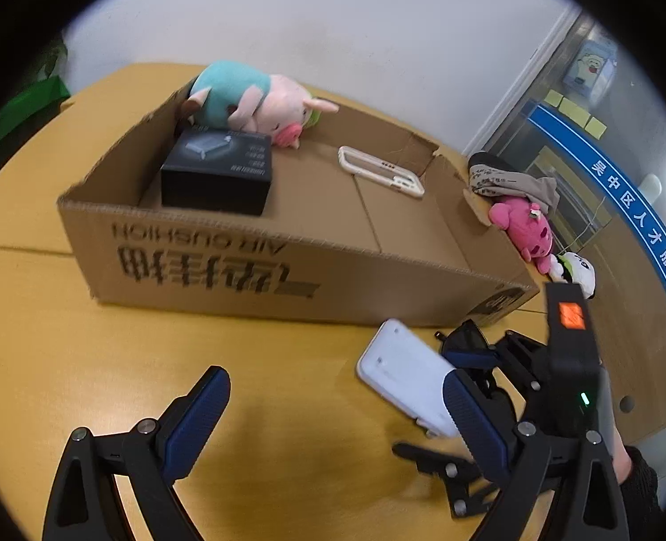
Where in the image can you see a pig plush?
(262, 103)

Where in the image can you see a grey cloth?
(511, 182)

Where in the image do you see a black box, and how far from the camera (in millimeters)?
(219, 174), 205 millimeters

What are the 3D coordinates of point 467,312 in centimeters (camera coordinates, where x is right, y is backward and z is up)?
(13.7, -25.2, -4.1)

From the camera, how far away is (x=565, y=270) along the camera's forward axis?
0.545m

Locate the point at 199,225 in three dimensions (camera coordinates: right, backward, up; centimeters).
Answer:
(-6.4, -12.0, 2.2)

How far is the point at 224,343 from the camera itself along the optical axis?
17.6 centimetres

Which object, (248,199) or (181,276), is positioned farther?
(248,199)

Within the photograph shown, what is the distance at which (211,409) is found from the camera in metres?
0.086

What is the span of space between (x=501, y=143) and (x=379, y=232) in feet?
3.400

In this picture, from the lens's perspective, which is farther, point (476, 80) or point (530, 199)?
point (476, 80)

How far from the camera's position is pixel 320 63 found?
68.2 centimetres

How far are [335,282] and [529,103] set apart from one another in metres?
1.224

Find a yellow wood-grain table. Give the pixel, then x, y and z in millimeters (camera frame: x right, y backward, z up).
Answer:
(111, 361), at (-149, -130, -57)

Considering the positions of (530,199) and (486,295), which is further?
(530,199)

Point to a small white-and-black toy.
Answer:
(578, 272)

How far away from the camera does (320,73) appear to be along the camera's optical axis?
71.1 cm

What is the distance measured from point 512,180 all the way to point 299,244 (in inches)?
29.04

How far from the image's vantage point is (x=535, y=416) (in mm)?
114

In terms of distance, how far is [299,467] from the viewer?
14.2 centimetres

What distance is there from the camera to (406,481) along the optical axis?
0.513ft

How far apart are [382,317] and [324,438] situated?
0.109 metres

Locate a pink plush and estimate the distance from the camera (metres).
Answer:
[527,231], 0.520 metres
